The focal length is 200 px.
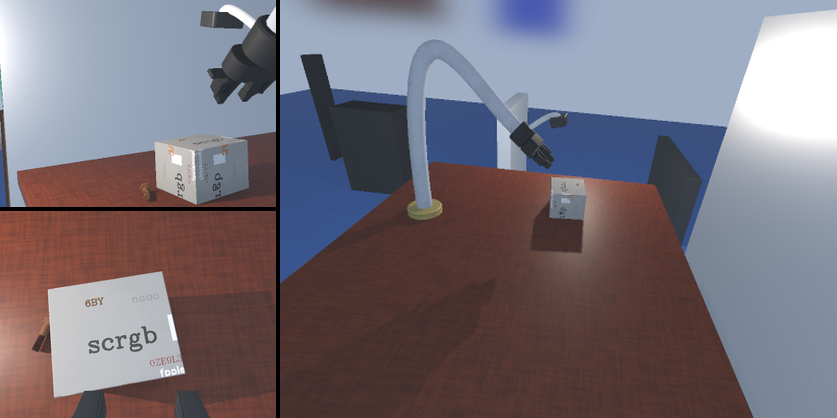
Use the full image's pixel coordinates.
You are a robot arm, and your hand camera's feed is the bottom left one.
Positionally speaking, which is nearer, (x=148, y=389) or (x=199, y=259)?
(x=148, y=389)

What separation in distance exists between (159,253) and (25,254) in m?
0.20

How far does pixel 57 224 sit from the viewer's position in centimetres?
30.4

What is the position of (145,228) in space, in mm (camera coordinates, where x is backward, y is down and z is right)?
(-302, -131, 12)

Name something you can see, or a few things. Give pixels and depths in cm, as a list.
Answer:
- box [112, 334]: 17.9 cm
- bolt [42, 334]: 24.7 cm

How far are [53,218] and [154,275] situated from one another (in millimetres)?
218

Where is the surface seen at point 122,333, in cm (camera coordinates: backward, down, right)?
(-17.9, 1.7, -1.4)

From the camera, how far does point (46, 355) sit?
0.25 meters

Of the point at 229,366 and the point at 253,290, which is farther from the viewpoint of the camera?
the point at 253,290

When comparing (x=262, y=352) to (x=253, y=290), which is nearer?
(x=262, y=352)

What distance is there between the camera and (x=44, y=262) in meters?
0.29

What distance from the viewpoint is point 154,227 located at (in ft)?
0.99

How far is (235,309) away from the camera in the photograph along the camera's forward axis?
268mm

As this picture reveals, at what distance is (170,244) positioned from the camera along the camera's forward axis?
29.4cm

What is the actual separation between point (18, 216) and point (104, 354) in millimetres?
281

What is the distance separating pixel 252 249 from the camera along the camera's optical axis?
0.958ft

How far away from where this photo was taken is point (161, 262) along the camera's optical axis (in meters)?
0.29

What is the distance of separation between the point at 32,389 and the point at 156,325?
179mm
